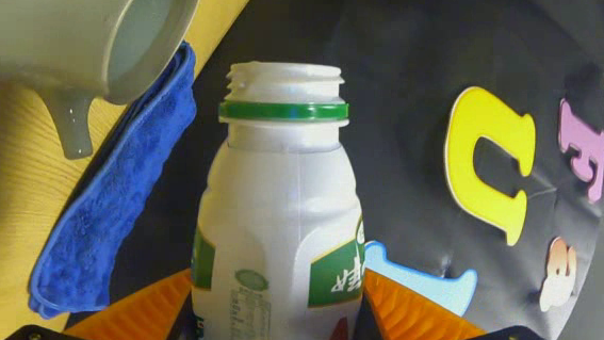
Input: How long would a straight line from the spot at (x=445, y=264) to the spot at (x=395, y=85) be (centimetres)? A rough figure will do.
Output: Roughly 36 centimetres in a straight line.
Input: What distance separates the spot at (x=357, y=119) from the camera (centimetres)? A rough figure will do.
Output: Roughly 53 centimetres.
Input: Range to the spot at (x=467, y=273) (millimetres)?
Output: Maybe 549 millimetres.
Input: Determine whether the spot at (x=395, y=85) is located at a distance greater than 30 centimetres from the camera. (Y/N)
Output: Y
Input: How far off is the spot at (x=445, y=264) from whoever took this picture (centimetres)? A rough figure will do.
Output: 53 centimetres or so.
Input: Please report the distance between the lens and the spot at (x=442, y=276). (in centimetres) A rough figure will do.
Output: Estimated at 53 centimetres.
